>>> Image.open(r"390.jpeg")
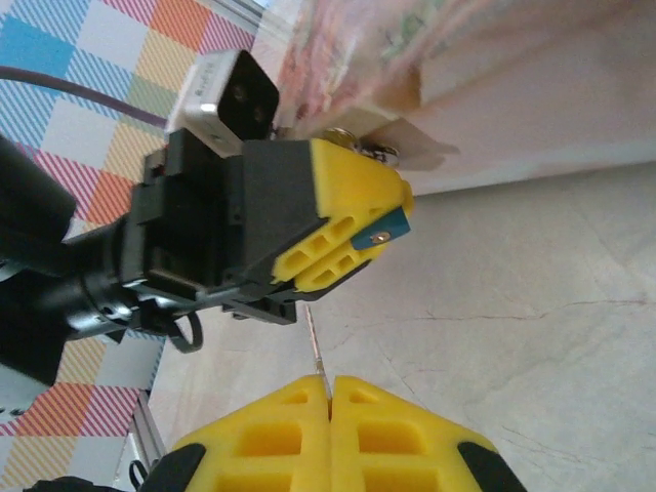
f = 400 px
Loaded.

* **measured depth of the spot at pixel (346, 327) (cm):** 28
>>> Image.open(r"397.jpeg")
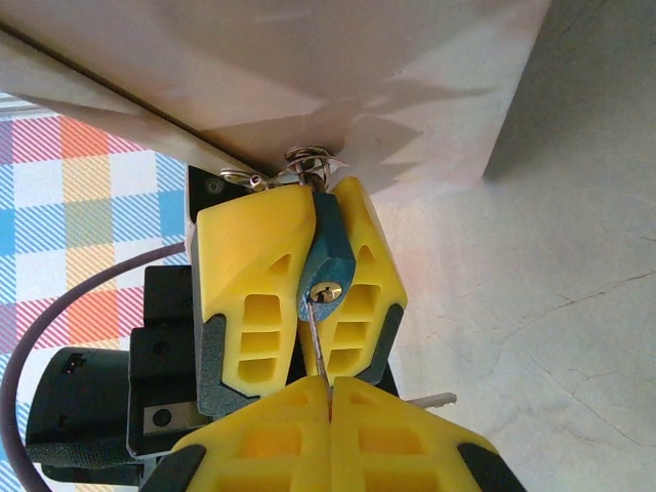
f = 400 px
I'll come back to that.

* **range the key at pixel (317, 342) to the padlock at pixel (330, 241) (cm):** 3
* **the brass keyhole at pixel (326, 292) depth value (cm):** 10
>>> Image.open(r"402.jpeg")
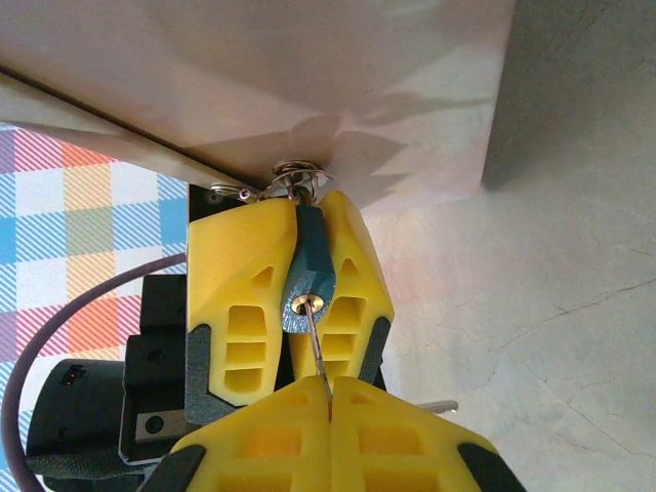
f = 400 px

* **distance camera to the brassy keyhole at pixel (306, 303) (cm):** 10
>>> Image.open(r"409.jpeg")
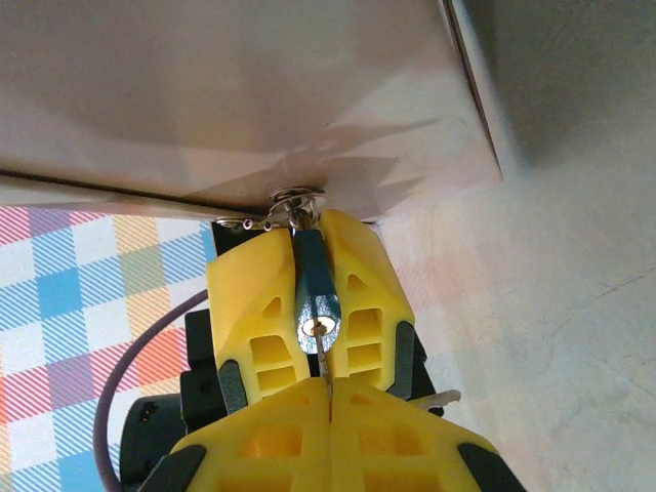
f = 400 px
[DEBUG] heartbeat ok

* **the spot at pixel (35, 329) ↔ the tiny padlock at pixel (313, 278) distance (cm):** 90
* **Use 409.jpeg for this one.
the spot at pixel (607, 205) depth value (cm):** 15
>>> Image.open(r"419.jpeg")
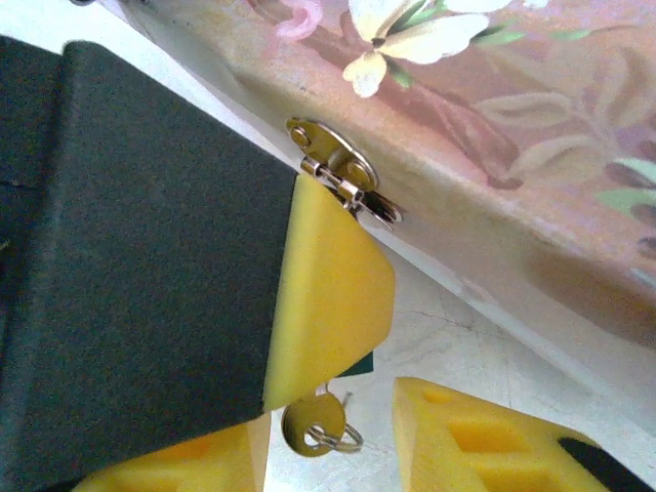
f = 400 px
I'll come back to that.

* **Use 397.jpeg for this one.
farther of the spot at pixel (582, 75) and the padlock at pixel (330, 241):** spot at pixel (582, 75)
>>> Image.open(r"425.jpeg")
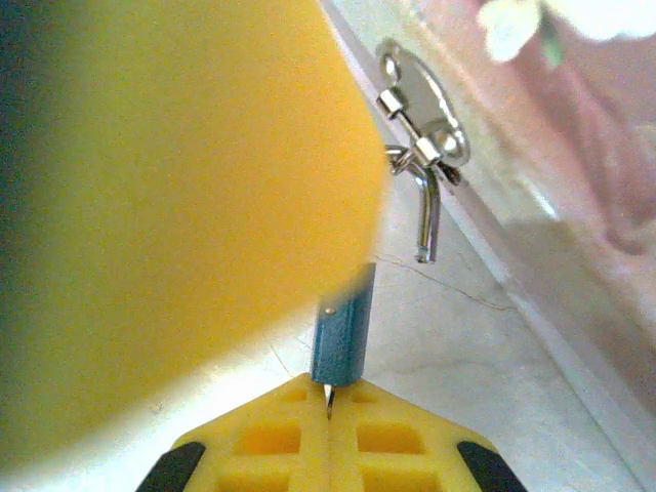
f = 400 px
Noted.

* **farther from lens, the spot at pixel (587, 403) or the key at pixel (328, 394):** spot at pixel (587, 403)
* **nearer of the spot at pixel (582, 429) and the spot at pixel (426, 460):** spot at pixel (426, 460)
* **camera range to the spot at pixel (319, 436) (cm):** 7
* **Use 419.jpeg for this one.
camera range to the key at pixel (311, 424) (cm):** 8
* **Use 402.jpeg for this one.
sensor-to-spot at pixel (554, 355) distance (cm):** 17
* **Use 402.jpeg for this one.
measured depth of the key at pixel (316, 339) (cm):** 10
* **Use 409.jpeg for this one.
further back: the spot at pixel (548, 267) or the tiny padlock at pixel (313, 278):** spot at pixel (548, 267)
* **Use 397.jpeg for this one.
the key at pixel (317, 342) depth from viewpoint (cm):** 11
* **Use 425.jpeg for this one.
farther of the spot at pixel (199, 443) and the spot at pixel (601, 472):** spot at pixel (601, 472)
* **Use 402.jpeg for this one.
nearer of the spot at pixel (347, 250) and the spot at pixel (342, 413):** spot at pixel (342, 413)
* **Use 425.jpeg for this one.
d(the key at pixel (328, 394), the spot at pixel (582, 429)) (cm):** 9
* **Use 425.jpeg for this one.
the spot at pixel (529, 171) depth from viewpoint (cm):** 13
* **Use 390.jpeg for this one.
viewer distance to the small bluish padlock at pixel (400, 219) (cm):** 16
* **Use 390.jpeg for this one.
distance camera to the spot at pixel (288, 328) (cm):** 35
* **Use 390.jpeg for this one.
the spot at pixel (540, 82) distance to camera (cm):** 11
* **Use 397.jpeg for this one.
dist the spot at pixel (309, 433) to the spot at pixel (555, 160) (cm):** 15
